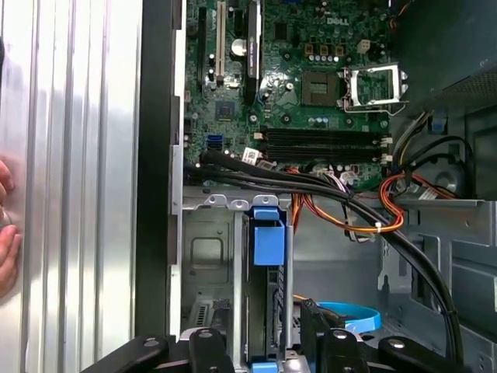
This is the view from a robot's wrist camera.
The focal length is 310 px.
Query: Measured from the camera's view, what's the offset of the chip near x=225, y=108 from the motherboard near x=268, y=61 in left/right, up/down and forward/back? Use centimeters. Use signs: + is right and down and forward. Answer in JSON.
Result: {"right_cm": -4.9, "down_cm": 5.7, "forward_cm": -0.8}
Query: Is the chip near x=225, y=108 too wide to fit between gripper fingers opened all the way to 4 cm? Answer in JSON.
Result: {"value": false}
